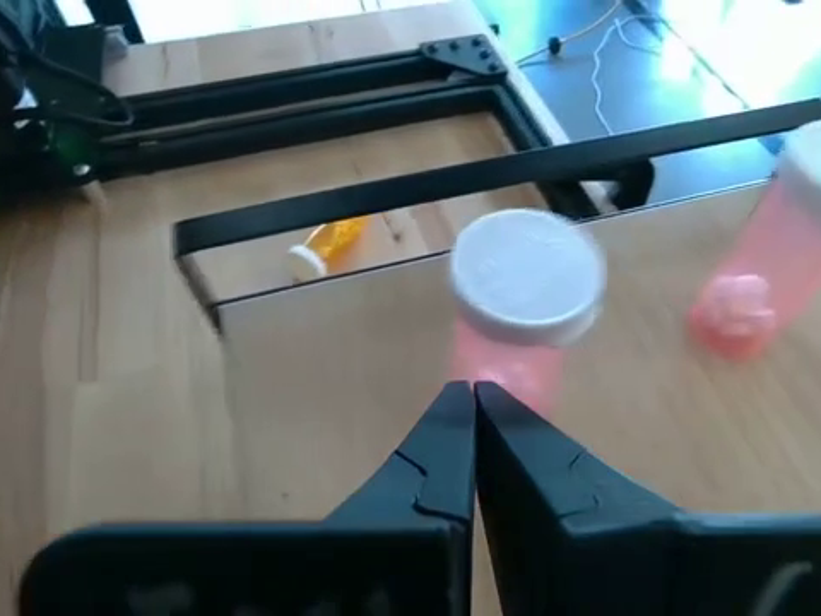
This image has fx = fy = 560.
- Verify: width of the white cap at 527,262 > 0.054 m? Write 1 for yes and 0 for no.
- 0
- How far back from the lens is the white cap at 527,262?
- Around 0.098 m
